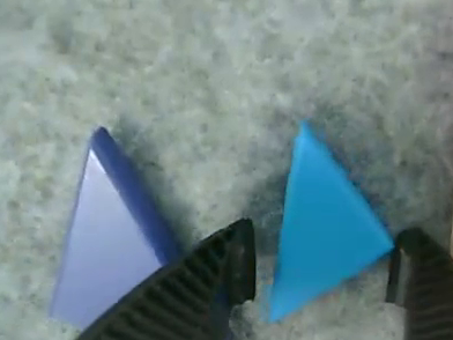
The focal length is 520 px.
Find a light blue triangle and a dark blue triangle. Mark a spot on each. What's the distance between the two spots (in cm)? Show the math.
Light blue triangle: pixel (334, 236), depth ≈ 11.9 cm
Dark blue triangle: pixel (120, 241), depth ≈ 12.7 cm
Gap across the image ≈ 5.1 cm
Depth gap = 12.7 − 11.9 = 0.8 cm
Distance = √(gap across the image² + depth gap²) = √(5.1² + 0.8²) = 5.2 cm
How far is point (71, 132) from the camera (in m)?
0.14
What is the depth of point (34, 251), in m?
0.14
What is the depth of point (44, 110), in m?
0.13
